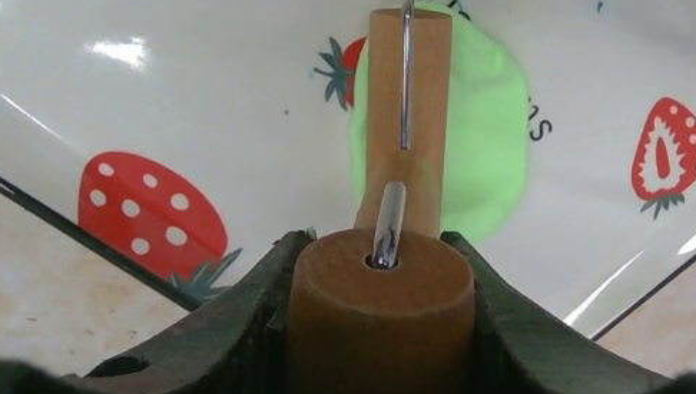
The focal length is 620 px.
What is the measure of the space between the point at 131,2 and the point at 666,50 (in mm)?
229

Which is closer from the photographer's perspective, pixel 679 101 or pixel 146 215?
pixel 146 215

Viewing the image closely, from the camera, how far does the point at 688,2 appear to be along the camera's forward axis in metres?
0.262

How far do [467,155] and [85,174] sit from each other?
0.153 meters

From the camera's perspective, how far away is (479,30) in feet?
0.800

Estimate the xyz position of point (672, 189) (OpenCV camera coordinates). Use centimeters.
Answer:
(17.3, -0.4, 31.8)

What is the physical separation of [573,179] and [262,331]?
0.242 m

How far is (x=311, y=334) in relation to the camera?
0.094 metres

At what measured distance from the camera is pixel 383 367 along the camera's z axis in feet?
0.296

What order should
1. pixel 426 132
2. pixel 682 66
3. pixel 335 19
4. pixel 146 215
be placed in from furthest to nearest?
pixel 682 66 > pixel 146 215 > pixel 335 19 > pixel 426 132

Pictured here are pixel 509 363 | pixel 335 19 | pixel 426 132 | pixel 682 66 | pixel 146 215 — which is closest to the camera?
pixel 509 363

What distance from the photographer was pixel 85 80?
22.5 centimetres

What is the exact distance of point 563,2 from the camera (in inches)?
9.77

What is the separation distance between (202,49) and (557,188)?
0.586ft

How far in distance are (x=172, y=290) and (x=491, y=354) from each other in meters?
0.214

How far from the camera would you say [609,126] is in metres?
0.287

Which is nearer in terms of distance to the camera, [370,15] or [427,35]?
[427,35]

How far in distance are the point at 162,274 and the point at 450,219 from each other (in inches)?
5.00

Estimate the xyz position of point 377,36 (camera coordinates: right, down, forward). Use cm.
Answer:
(1.1, -5.7, 21.7)

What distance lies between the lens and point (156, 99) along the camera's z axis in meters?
0.234

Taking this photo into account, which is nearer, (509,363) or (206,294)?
(509,363)

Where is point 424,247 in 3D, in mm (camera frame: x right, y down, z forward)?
(14, 9, 109)

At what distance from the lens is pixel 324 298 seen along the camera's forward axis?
0.307 ft
